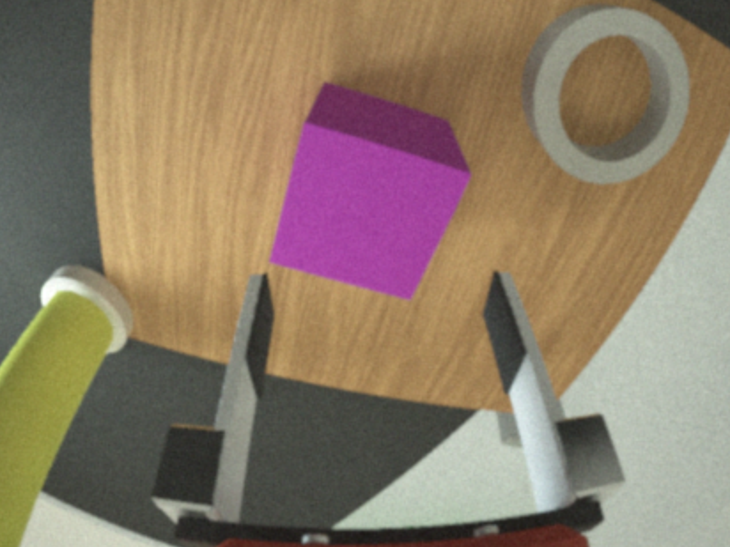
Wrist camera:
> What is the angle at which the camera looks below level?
52°
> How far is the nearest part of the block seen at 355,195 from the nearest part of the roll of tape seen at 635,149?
5 centimeters
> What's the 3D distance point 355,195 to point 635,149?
18 centimeters
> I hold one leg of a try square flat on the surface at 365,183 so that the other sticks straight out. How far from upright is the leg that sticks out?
0°
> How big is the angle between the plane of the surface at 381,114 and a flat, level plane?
90°
